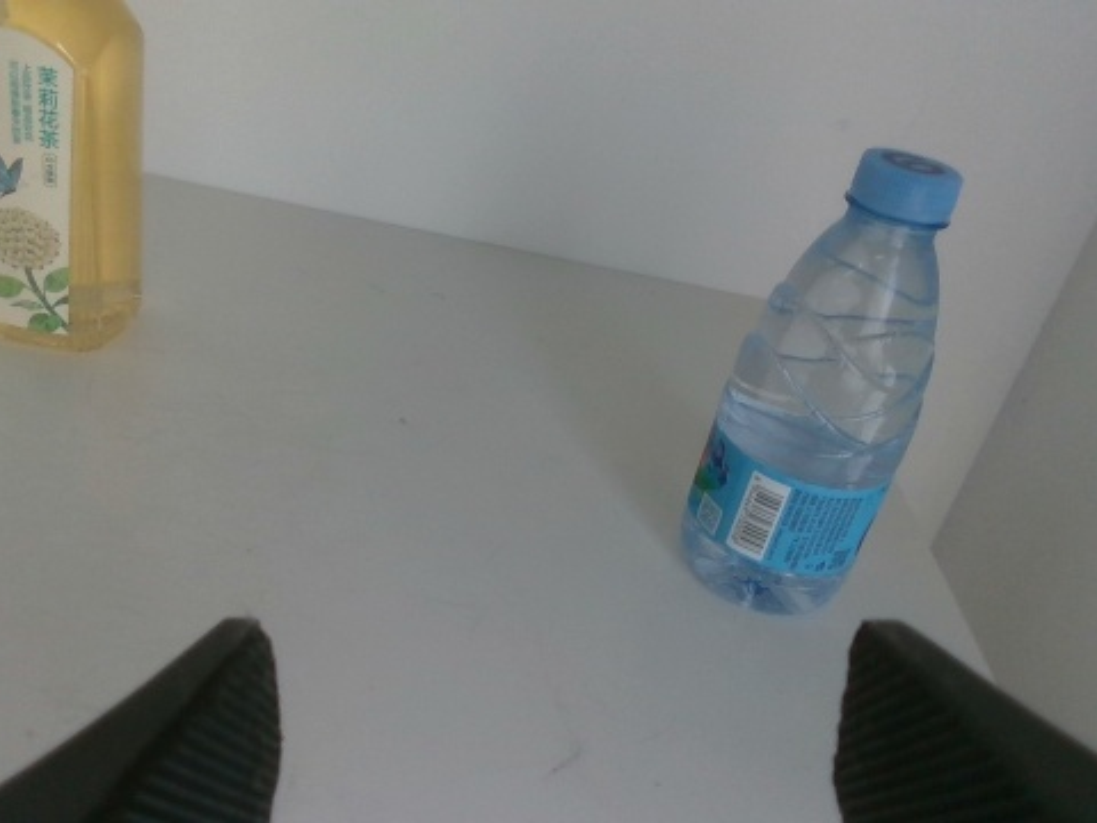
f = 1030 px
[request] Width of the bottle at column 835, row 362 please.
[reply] ~6.2 centimetres
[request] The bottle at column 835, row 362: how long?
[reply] ~17.1 centimetres
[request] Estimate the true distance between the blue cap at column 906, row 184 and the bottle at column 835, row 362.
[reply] ~6.1 centimetres
